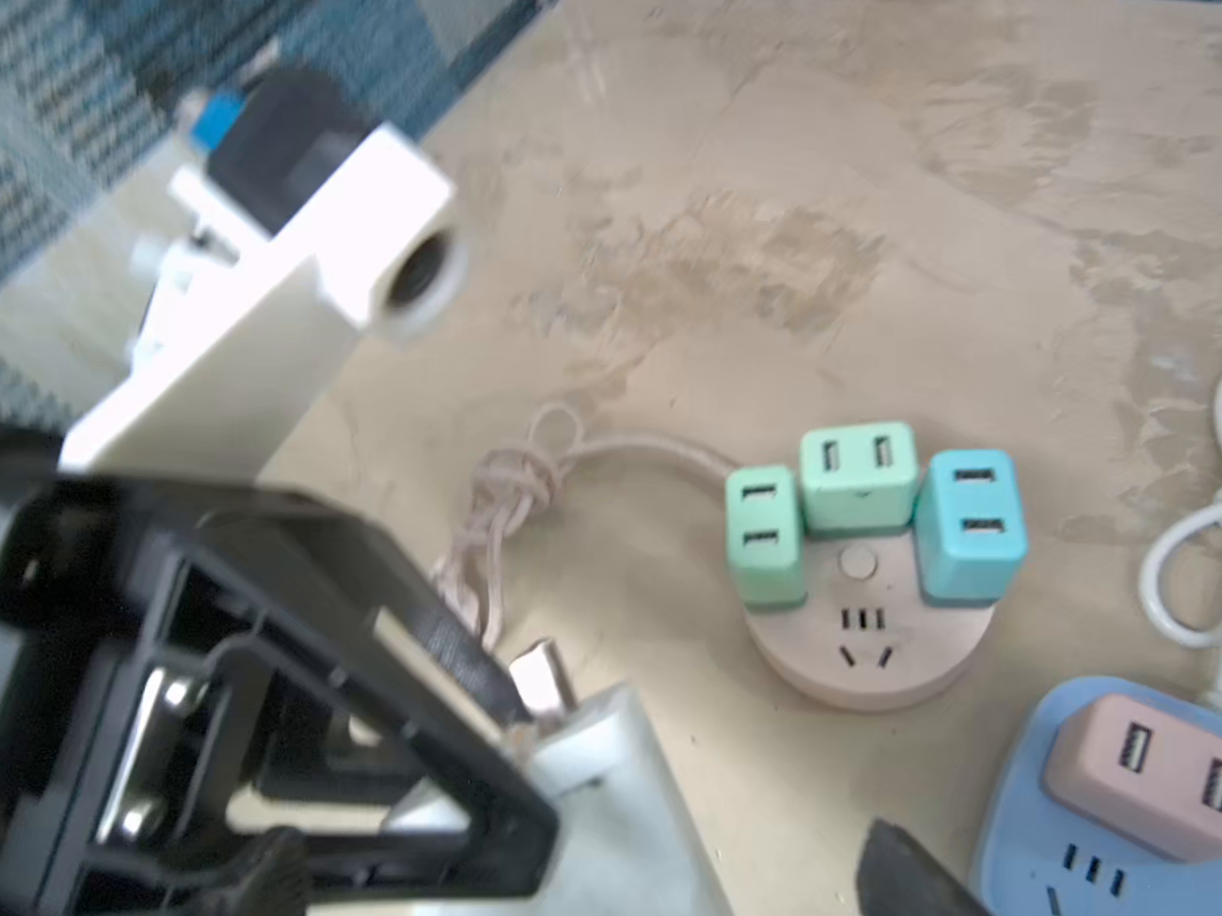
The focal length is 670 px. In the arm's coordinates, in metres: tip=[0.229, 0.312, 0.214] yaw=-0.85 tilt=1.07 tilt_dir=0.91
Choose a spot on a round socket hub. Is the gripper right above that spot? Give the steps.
Round socket hub: at (865, 663)
Spot straight below the gripper: (628, 891)
Offset right in the image ≈ 0.060 m
Offset up in the image ≈ 0.079 m
Image right, in the arm's axes = (cos(yaw), sin(yaw)) = (cos(-0.85), sin(-0.85)) = (0.660, -0.751)
Image up, in the arm's axes = (-sin(yaw), cos(yaw)) = (0.751, 0.660)
Move = offset right * image right + offset up * image up = 0.060 * (0.660, -0.751) + 0.079 * (0.751, 0.660) = (0.099, 0.007) m
Target = tip + move = (0.229, 0.312) + (0.099, 0.007) = (0.328, 0.319) m
Length of the move = sqrt(0.099^2 + 0.007^2) = 0.099 m
Lined up (within 0.02 m)? 0.099 >= 0.02, so no
